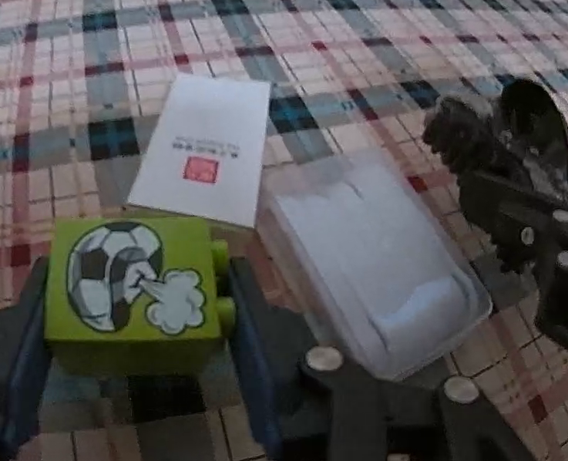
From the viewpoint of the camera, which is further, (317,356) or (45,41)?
(45,41)

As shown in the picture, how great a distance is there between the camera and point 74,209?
0.541 feet

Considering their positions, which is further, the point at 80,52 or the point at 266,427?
the point at 80,52

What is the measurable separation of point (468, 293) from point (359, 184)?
0.179ft

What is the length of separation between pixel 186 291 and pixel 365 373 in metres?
0.044

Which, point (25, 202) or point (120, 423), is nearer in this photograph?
point (120, 423)

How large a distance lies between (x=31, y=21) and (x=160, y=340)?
0.244 m

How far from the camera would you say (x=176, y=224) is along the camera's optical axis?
0.112 metres

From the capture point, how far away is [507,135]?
0.535 feet

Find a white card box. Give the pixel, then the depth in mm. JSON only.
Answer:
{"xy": [205, 160], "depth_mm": 157}

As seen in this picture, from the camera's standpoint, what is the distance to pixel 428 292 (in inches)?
5.72

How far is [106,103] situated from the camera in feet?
0.666

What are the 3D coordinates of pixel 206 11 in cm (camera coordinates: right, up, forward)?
(-4.4, 13.6, 26.9)

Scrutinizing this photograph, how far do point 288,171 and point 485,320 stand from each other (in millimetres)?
96

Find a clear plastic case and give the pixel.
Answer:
(378, 268)

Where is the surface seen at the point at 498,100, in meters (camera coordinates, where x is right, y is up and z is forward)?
(0.089, 0.046, 0.171)

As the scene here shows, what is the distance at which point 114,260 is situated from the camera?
0.335 ft

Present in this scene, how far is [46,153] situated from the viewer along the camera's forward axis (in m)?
0.178

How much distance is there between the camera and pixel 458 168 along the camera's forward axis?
173mm
